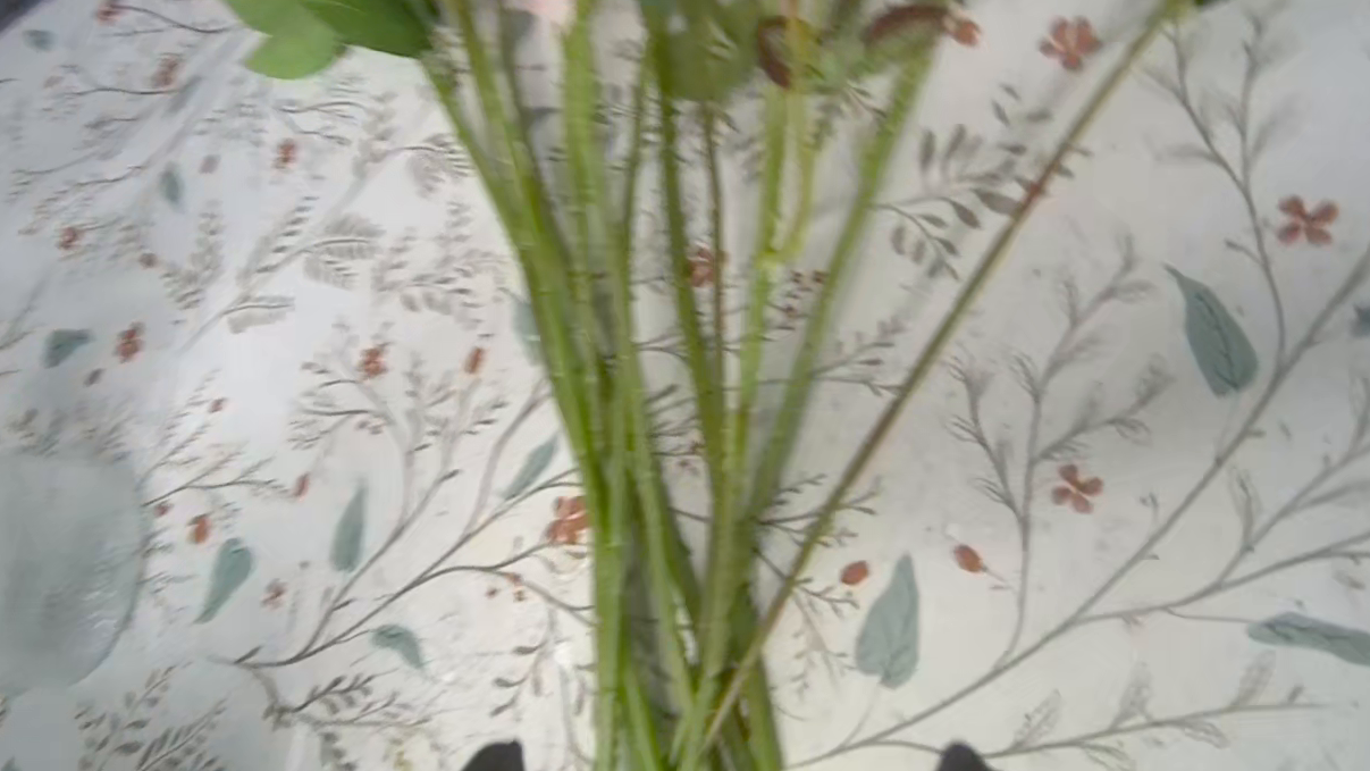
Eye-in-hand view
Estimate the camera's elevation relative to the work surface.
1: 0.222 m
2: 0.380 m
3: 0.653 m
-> 1
